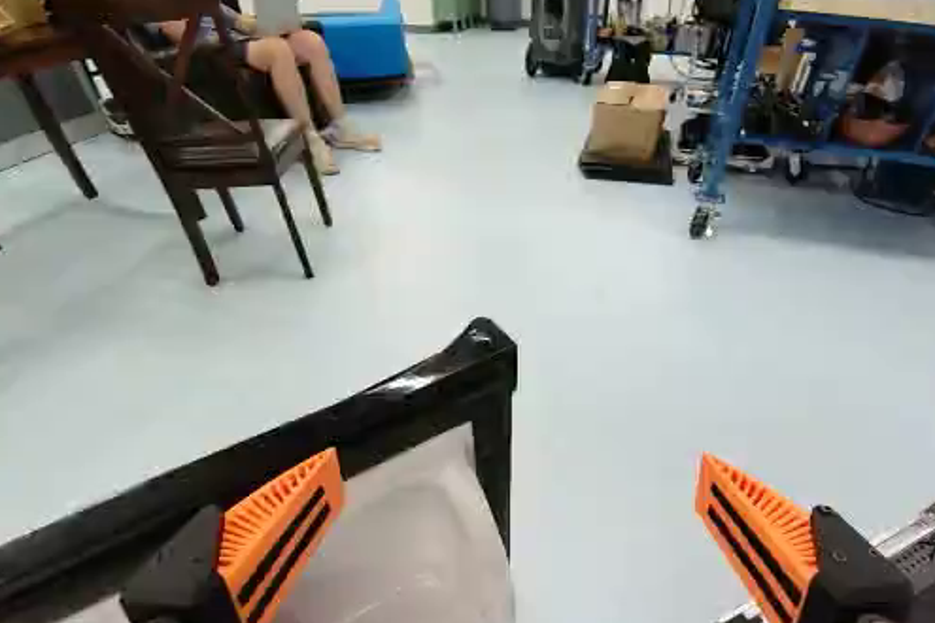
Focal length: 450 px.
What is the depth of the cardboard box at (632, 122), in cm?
238.2
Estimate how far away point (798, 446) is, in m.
1.16
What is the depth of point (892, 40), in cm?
179.4
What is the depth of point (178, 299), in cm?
158.5
